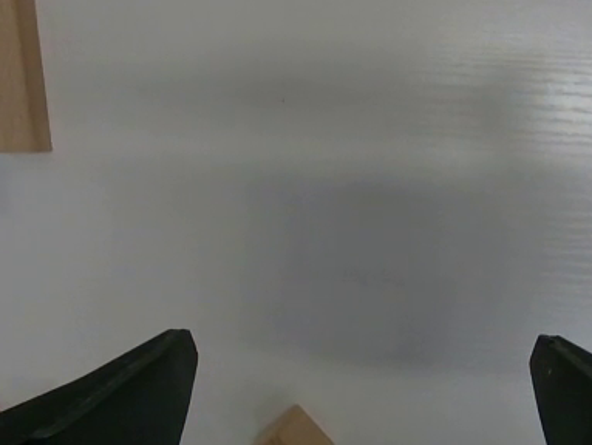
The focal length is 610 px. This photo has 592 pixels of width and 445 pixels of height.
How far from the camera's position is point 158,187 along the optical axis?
31.0cm

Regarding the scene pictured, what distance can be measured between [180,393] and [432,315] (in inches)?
6.44

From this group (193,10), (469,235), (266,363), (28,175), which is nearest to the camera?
(469,235)

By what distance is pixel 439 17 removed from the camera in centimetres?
25.4

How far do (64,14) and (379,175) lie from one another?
0.170 meters

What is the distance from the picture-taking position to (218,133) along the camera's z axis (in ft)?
0.966

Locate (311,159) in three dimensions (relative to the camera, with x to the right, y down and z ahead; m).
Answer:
(0.008, -0.028, 0.282)

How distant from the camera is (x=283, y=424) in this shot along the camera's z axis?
0.293 metres

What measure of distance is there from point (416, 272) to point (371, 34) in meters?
0.107

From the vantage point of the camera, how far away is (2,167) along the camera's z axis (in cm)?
33.6

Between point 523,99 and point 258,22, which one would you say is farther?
point 258,22

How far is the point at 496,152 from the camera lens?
10.04 inches

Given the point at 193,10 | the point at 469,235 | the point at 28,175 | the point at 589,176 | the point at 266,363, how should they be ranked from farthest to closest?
the point at 28,175
the point at 266,363
the point at 193,10
the point at 469,235
the point at 589,176

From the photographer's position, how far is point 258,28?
0.917 ft

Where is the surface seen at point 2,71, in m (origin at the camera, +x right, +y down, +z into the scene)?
(-0.138, -0.071, 0.311)

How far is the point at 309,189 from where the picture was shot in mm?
285

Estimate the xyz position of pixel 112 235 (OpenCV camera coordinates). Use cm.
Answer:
(-9.3, 0.7, 32.3)

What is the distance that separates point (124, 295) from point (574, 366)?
0.849 feet

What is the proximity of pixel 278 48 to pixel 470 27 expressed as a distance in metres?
0.084

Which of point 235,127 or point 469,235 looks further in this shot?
point 235,127

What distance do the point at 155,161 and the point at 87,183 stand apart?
4.1 centimetres

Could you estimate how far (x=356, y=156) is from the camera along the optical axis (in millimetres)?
275
